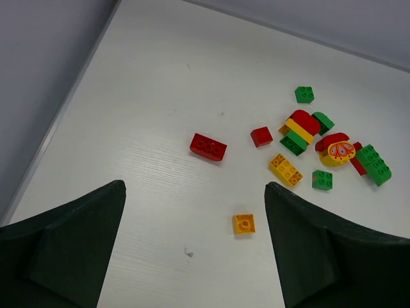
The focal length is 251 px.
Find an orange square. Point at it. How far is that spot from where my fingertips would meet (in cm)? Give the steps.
Where the fingertips would meet: pixel (193, 186), depth ~ 14.9 cm
Orange square: pixel (244, 223), depth ~ 42.5 cm
Ahead = object depth - fingertip depth = 42.5 - 14.9 = 27.6 cm
Right of the fingertips ~ 7.7 cm
Down from the fingertips ~ 9.4 cm
Straight-line distance = sqrt(ahead**2 + right**2 + down**2) = sqrt(27.6**2 + 7.7**2 + 9.4**2) = 30.2 cm
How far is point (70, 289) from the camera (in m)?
0.090
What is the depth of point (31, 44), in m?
0.397
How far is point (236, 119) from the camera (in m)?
0.511
